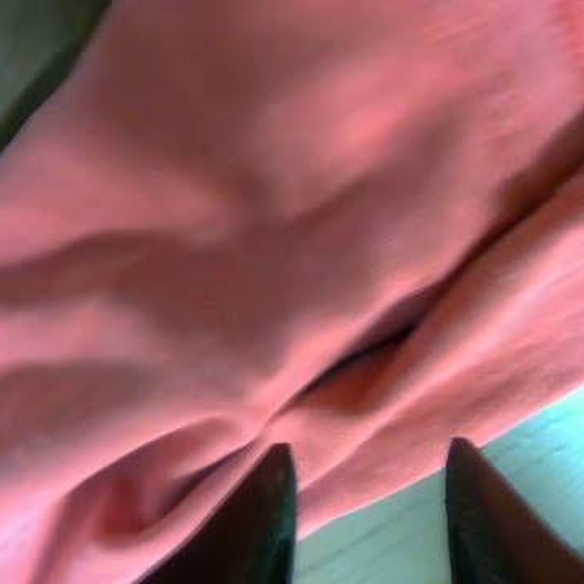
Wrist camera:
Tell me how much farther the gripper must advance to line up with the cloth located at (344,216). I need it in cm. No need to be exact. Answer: 5 cm
